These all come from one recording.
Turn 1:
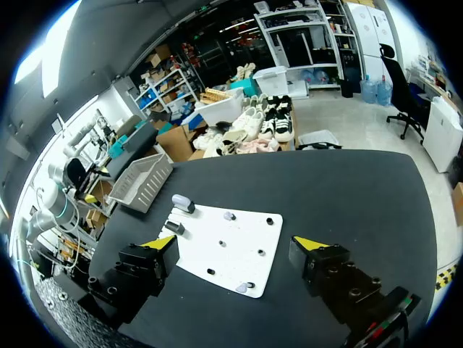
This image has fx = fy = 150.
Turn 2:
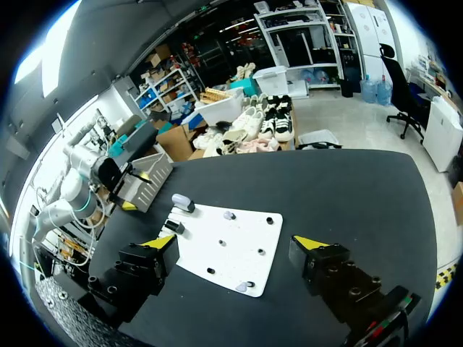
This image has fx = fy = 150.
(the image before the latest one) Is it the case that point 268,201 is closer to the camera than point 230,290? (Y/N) N
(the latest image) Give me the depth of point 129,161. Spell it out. One hundred sixteen centimetres
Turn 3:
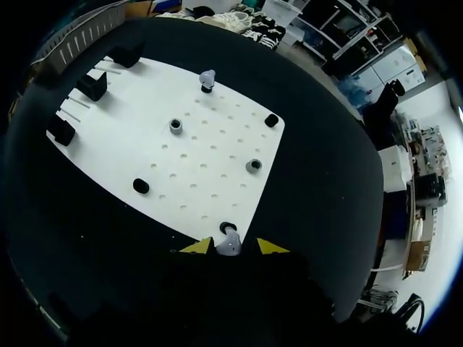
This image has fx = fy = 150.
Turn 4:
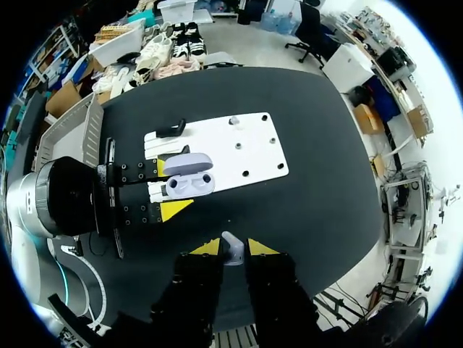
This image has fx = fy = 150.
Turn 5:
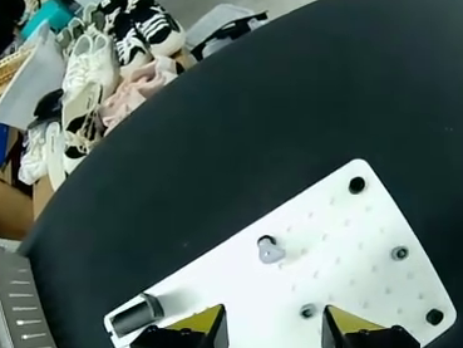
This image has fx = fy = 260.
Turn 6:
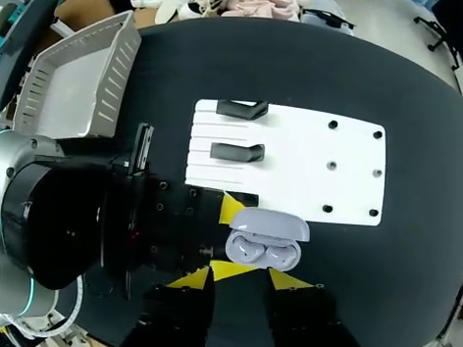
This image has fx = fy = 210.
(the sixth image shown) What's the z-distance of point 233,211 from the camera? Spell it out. Thirteen centimetres
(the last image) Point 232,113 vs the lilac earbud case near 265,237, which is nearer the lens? The lilac earbud case near 265,237
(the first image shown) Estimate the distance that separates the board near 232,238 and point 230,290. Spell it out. Ten centimetres
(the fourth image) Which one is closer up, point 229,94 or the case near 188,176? The case near 188,176
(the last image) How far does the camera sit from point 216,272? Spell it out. Thirteen centimetres
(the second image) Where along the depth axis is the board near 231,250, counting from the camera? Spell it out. Twenty-six centimetres
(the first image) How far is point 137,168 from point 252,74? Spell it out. One hundred thirty-seven centimetres
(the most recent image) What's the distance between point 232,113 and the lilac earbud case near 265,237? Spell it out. Nineteen centimetres
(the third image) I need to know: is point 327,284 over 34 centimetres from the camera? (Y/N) N
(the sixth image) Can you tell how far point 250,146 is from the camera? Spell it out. Twenty-six centimetres
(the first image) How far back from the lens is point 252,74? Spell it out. One hundred twenty-seven centimetres
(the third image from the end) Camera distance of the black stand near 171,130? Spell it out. Twenty-eight centimetres
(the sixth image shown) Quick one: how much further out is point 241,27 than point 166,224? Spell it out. Eighteen centimetres
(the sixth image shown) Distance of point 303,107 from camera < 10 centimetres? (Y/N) N
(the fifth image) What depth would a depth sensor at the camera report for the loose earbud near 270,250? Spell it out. Sixteen centimetres
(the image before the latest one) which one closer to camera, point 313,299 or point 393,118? Point 313,299
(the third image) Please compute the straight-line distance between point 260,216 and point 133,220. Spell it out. Twelve centimetres
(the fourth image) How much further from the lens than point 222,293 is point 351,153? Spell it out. Eleven centimetres
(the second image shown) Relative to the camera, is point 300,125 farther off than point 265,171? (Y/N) Y
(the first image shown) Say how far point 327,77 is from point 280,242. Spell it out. Three hundred five centimetres
